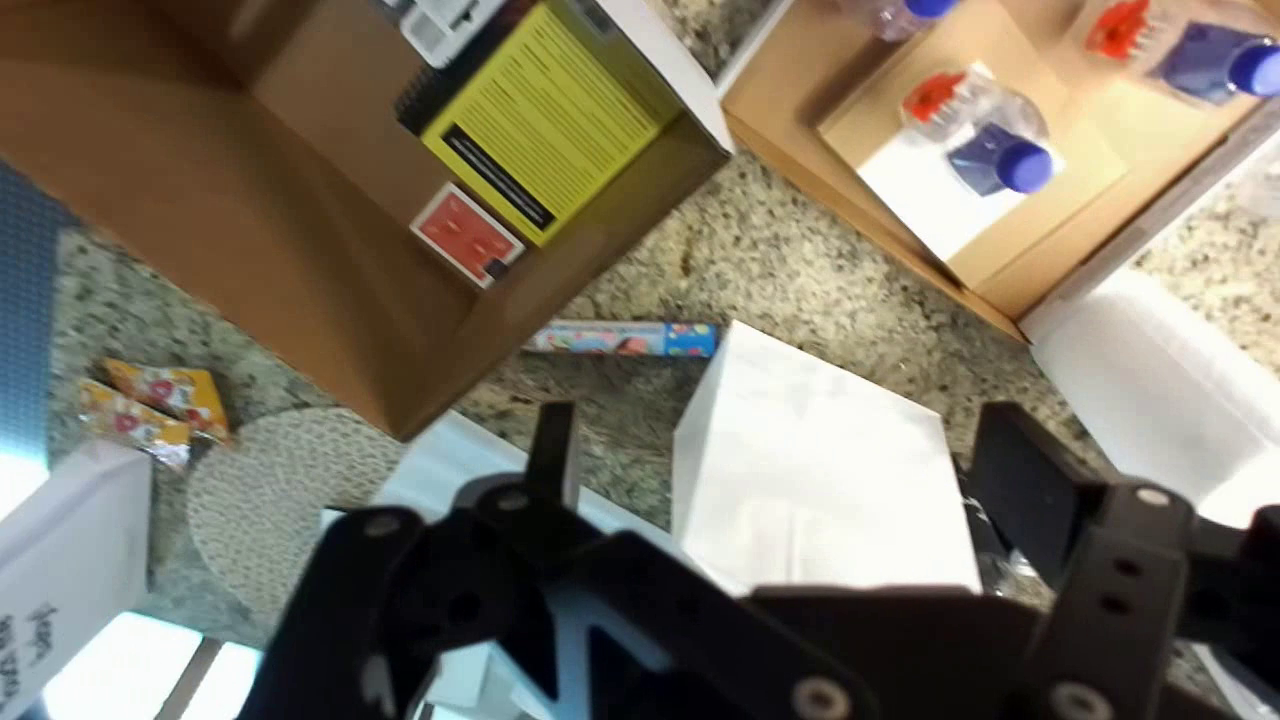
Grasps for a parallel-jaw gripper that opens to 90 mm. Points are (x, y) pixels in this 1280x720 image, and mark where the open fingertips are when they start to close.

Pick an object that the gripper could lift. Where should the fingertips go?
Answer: [[984, 205], [1064, 145]]

